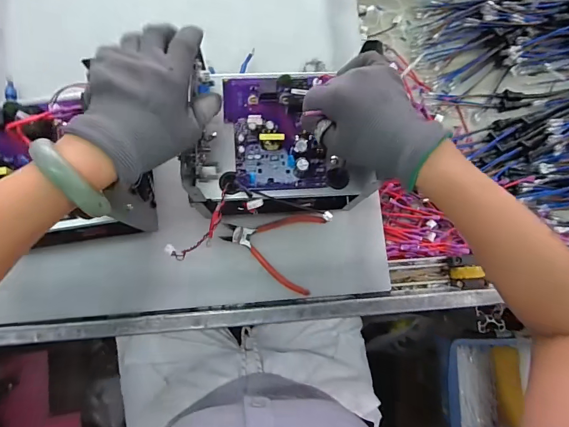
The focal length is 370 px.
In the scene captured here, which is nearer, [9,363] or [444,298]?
[444,298]

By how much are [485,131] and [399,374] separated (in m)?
0.903

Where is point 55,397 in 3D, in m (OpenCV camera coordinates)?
(-0.658, 0.527, 1.051)

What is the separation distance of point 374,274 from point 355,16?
0.416m

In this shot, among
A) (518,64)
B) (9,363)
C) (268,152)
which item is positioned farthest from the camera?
(9,363)

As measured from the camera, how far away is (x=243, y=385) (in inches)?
19.46

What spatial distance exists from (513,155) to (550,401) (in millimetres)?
467

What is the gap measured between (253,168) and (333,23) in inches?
13.74

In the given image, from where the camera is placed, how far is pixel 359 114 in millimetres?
310

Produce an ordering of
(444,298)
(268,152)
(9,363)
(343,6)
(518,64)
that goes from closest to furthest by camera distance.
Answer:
(268,152) < (444,298) < (343,6) < (518,64) < (9,363)

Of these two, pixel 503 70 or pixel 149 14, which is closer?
pixel 149 14

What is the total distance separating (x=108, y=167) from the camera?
0.900 feet

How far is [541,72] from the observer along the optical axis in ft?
2.213

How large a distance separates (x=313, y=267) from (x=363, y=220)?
0.332 feet

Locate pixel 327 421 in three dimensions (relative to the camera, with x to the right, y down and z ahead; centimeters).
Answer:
(3.3, 16.1, 28.4)

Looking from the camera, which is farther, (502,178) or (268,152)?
(502,178)

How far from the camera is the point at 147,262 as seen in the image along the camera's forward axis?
1.709ft

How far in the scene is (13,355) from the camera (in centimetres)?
80.7

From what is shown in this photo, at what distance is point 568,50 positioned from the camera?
26.82 inches

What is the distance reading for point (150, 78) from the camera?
29.0cm

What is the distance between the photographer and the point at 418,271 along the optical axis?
583 millimetres

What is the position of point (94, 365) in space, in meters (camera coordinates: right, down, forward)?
(-0.570, 0.457, 1.101)

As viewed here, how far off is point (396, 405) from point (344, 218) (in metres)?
1.005
